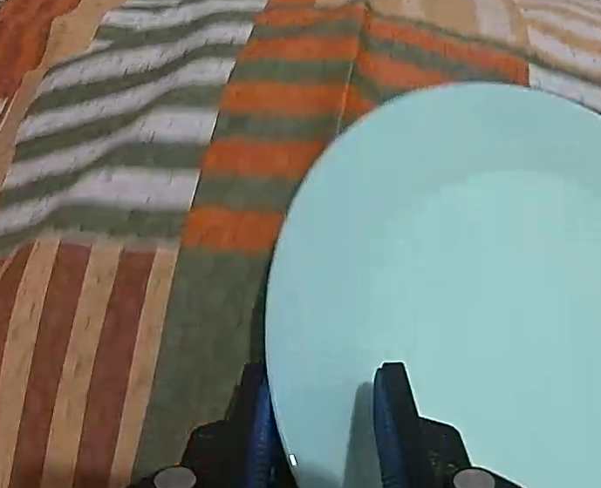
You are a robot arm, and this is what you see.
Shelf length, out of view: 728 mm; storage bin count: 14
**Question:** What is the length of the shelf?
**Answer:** 728 mm

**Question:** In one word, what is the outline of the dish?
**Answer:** Round

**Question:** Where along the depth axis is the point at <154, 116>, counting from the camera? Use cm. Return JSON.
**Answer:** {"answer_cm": 18.0}

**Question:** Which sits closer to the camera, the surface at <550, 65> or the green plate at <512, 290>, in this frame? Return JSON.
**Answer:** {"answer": "green plate at <512, 290>"}

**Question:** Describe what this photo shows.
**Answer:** A pale blue-green plate rests on a patchwork fabric with stripes in orange, green, white, tan and reddish brown. Two dark gripper fingers reach in from the bottom, one on each side of the plate's edge.

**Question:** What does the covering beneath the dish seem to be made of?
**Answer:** It seems to be made of woven fabric.

